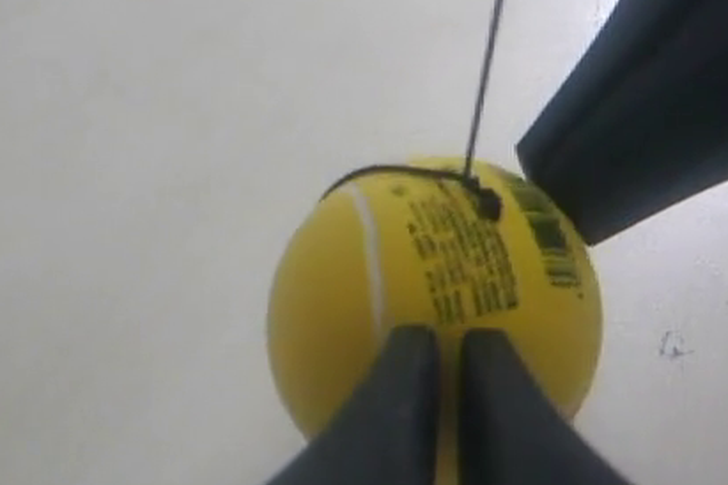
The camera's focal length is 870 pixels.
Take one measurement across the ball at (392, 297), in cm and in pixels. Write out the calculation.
Actual span ~ 5.1 cm
Opposite edges: (287, 250), (588, 384)
Apparent span = sqrt((588 - 287)**2 + (384 - 250)**2) = 329 px
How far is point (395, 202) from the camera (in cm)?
12.9
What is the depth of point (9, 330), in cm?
25.3
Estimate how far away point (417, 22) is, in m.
0.427
